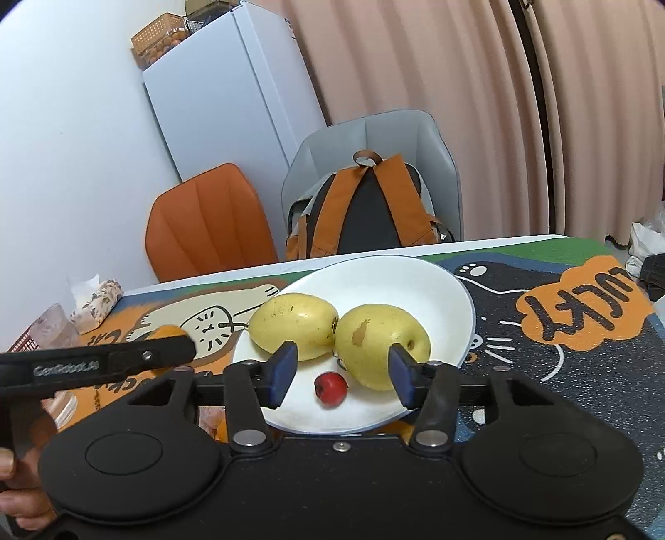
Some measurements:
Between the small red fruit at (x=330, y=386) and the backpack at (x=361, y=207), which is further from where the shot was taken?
the backpack

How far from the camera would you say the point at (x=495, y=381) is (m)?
0.080 m

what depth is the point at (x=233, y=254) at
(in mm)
1069 mm

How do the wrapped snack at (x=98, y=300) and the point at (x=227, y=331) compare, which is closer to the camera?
the point at (x=227, y=331)

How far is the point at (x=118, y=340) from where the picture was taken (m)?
0.434 m

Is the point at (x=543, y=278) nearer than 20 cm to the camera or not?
no

